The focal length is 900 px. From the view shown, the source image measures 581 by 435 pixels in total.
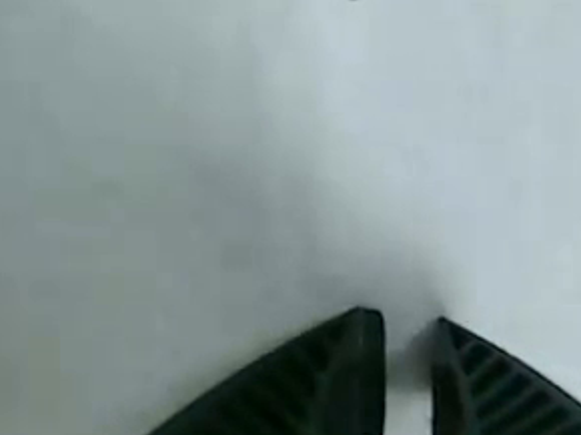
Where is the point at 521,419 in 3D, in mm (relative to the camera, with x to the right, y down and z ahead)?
(26, 23, 98)

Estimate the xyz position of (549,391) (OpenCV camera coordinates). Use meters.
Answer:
(0.030, 0.020, 0.101)

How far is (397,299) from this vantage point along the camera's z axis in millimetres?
112

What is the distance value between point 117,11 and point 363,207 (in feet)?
0.12

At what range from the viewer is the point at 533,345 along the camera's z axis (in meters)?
0.11

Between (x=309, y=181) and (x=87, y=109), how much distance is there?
0.086 feet

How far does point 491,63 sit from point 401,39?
11 mm

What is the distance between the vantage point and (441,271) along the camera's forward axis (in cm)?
11.0

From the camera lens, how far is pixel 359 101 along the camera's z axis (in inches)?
4.15

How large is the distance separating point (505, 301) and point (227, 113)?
0.04 m

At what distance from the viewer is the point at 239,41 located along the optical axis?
0.10m

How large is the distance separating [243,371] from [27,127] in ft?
0.12

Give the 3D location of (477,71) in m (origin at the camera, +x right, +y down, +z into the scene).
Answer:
(0.022, -0.017, 0.103)

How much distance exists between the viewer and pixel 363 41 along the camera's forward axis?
0.10 m

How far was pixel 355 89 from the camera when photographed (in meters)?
0.10

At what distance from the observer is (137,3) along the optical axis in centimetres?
10.4

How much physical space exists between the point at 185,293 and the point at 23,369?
0.072 ft

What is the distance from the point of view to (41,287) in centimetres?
11.4
